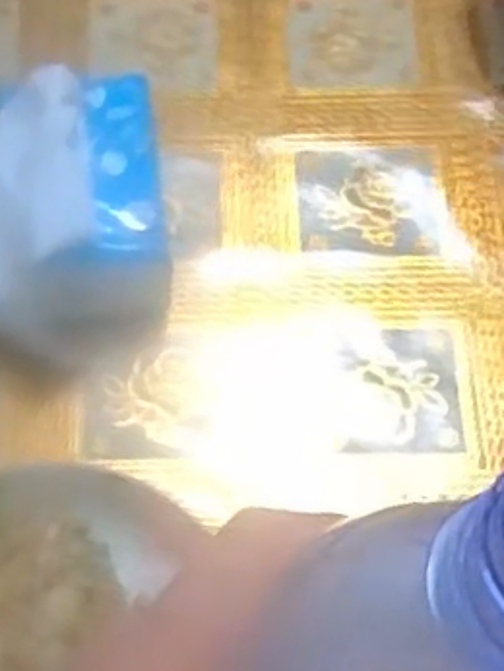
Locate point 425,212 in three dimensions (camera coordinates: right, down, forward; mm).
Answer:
(99, -70, 669)

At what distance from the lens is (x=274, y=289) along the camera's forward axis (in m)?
0.638

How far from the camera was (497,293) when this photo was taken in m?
0.641

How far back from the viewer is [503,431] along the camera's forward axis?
1.985ft

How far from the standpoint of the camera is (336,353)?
616mm

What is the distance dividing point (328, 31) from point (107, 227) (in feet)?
0.793

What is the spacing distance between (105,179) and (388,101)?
0.211 m

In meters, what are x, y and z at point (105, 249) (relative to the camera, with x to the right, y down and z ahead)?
(-0.073, -0.043, 0.562)

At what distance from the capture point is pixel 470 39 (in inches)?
29.26

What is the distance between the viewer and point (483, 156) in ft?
2.253

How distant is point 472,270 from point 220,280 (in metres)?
0.141

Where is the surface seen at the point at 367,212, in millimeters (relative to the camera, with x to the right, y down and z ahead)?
(66, -70, 669)

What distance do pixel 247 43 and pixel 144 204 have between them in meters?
0.182

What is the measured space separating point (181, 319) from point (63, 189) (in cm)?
10.9

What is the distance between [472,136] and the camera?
0.692 meters

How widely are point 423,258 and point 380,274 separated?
0.027 meters

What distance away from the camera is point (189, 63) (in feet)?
2.295

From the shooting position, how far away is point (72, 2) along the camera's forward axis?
0.745 metres
